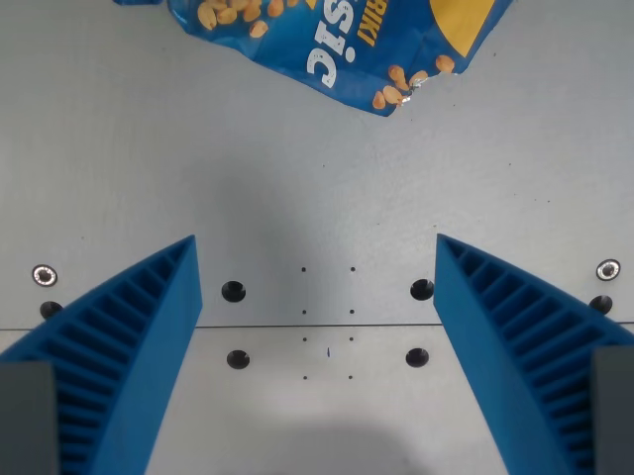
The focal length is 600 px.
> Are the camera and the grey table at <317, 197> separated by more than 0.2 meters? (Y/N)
Y.
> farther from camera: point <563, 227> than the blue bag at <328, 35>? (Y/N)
Y.
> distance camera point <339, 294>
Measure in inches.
Approximately 17.6 inches.
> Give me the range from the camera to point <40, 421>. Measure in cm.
Approximately 8.7 centimeters.
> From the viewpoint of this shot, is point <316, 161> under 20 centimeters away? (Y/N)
N.
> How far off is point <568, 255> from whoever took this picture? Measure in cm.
Approximately 43.6 centimeters.
